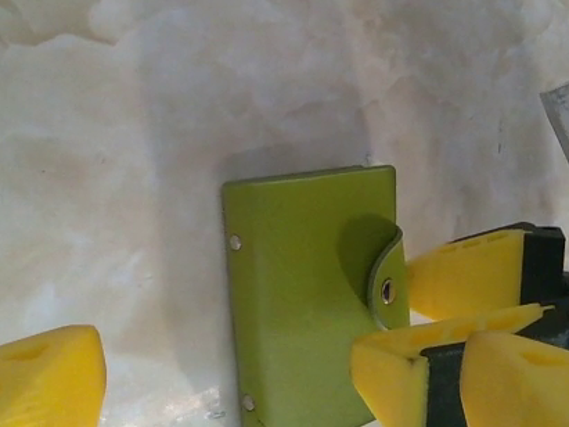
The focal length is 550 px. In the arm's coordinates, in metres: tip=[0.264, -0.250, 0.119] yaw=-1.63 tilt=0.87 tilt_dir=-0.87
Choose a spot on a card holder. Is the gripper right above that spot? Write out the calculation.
Card holder: pixel (302, 290)
Spot straight below the gripper: (69, 288)
Error right in the picture: about 0.080 m
Error up in the picture: about -0.005 m
Picture right, in the arm's axes = (cos(yaw), sin(yaw)) = (cos(-1.63), sin(-1.63)) = (-0.059, -0.998)
Picture up, in the arm's axes = (-sin(yaw), cos(yaw)) = (0.998, -0.059)
Move = error right * picture right + error up * picture up = 0.080 * (-0.059, -0.998) + (-0.005) * (0.998, -0.059) = (-0.010, -0.080) m
New position = tip + move = (0.264, -0.250) + (-0.010, -0.080) = (0.254, -0.330) m
Distance to move = sqrt((-0.010)^2 + (-0.080)^2) = 0.081 m
Lined up (within 0.02 m)? 0.081 >= 0.02, so no
